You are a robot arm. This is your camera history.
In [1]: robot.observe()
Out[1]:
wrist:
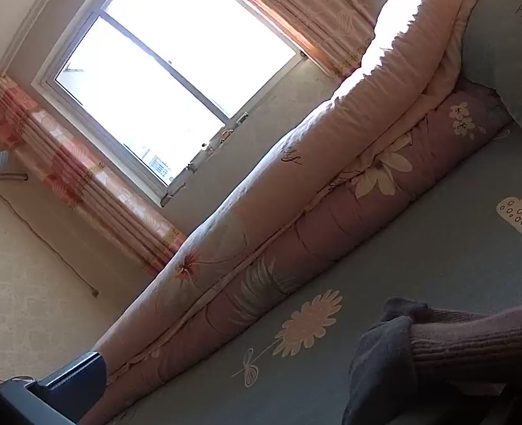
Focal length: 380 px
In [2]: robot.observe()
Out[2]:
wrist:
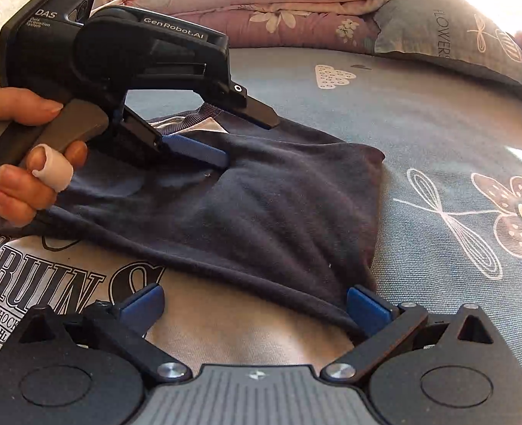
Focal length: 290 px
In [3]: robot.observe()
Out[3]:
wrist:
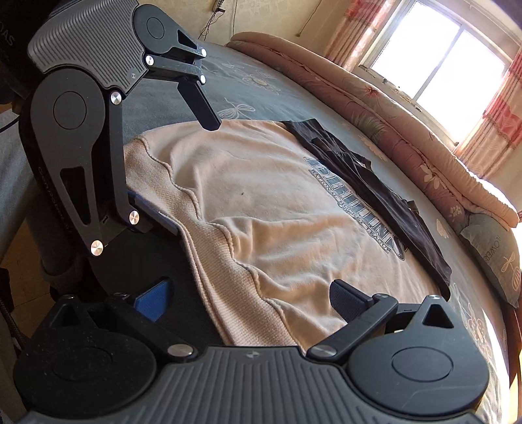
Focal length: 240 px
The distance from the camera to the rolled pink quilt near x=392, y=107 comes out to 0.852 m.
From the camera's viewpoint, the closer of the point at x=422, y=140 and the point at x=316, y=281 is the point at x=316, y=281.
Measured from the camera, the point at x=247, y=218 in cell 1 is 0.760 m away.
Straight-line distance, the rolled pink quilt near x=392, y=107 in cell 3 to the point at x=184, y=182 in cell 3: 1.035 m.
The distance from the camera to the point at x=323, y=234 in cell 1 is 0.721 m.
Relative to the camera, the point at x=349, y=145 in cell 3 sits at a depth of 0.640 m.
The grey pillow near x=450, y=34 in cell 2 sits 0.423 m from the camera.
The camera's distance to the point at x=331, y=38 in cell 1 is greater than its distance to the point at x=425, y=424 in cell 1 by 1.906 m.
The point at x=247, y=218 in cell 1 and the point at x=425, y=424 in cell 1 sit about 0.695 m from each other.
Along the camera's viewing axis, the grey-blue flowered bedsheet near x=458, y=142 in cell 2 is 0.283 m out.
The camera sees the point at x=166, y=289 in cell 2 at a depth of 0.156 m.
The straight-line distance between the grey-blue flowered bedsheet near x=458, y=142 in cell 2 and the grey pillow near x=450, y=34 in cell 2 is 0.365 m.
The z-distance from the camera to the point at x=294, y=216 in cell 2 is 0.183 m.
